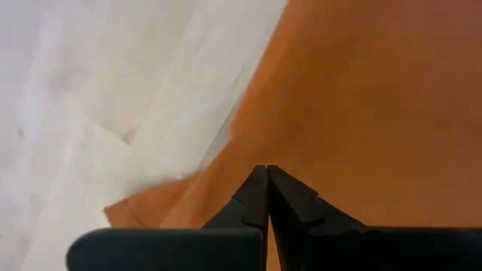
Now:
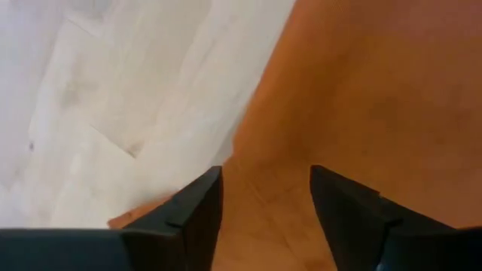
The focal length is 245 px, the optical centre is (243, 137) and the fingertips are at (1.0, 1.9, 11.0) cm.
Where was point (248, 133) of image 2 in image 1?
[244, 121]
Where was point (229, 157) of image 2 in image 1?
[227, 144]
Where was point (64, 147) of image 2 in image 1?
[55, 136]
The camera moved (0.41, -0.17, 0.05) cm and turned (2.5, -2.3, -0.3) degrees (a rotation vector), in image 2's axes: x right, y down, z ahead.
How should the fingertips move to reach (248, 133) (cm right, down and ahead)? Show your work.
Match in image 1: (244, 121)
Lens distortion: small
Without the rotation = (244, 121) rotated by (-2.5, 2.3, 0.3) degrees = (254, 132)
Disparity in x = 254 − 248 = 6 px, too small to triangulate
Depth by eye ≈ 13.7 cm
Right of the camera = (x − centre x) × depth ÷ focal length = (248 − 243) × 13.7 ÷ 245 = 0.3 cm
Down from the camera = (y − centre y) × depth ÷ focal length = (133 − 137) × 13.7 ÷ 245 = -0.2 cm
From the fingertips = (right, down, depth) − fingertips = (0.3, -0.2, 13.7) − (1.0, 1.9, 11.0) = (-0.7, -2.1, 2.7) cm
Between the fingers? no
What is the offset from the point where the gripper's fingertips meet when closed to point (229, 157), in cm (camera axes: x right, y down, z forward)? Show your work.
Match in image 1: (227, 144)
Lens distortion: small
Without the rotation = (227, 144) rotated by (-2.5, 2.3, 0.3) degrees = (237, 155)
Disparity in x = 237 − 229 = 8 px, too small to triangulate
Depth by eye ≈ 14.7 cm
Right of the camera = (x − centre x) × depth ÷ focal length = (229 − 243) × 14.7 ÷ 245 = -0.8 cm
Down from the camera = (y − centre y) × depth ÷ focal length = (157 − 137) × 14.7 ÷ 245 = 1.2 cm
From the fingertips = (right, down, depth) − fingertips = (-0.8, 1.2, 14.7) − (1.0, 1.9, 11.0) = (-1.8, -0.7, 3.7) cm
Between the fingers? no
